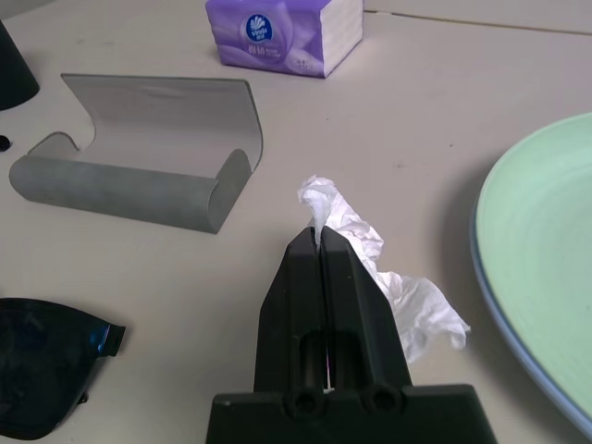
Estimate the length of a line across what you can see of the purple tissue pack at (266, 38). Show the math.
Physical size ≈ 14.6 cm
Edge pixels: (215, 38), (361, 38)
Size in pixels = 361 − 215 = 146 px
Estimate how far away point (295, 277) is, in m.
0.101
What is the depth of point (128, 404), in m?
0.151
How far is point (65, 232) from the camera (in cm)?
22.9
